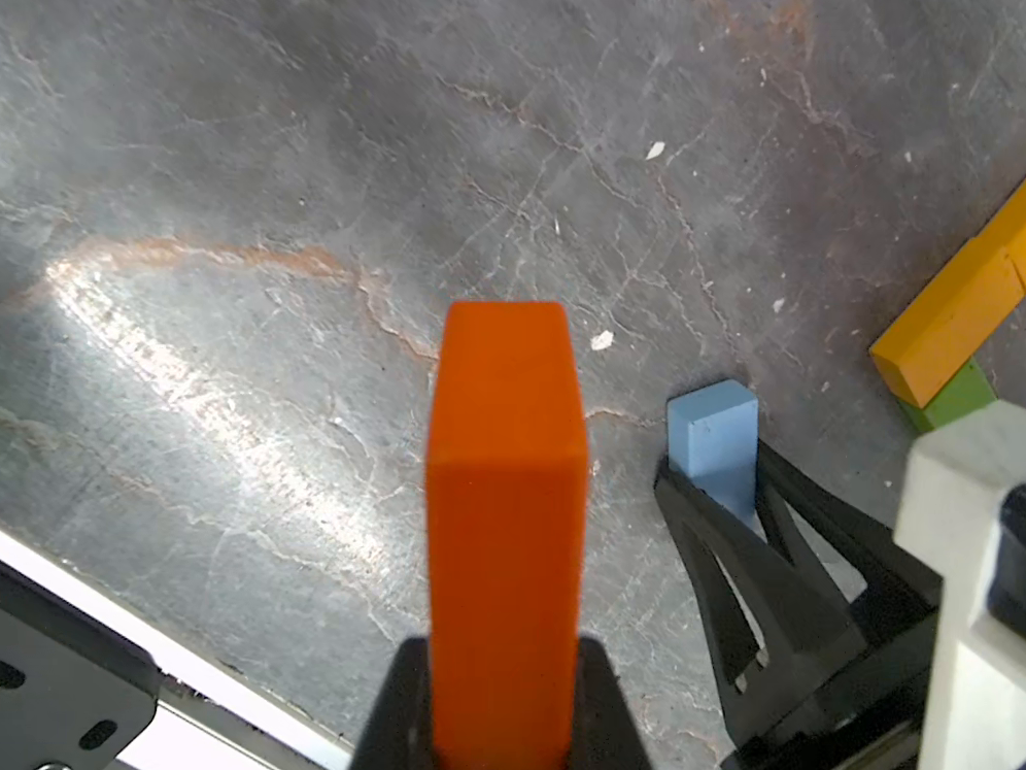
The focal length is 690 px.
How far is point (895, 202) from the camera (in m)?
0.254
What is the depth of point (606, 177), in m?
0.208
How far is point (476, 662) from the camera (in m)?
0.069
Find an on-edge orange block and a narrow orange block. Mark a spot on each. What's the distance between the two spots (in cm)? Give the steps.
On-edge orange block: at (511, 446), depth ≈ 6.4 cm
Narrow orange block: at (971, 296), depth ≈ 26.4 cm
Difference across the image ≈ 18.1 cm
Depth difference = 26.4 − 6.4 = 20.0 cm
Total distance = √(difference across the image² + depth difference²) = √(18.1² + 20.0²) = 27.0 cm
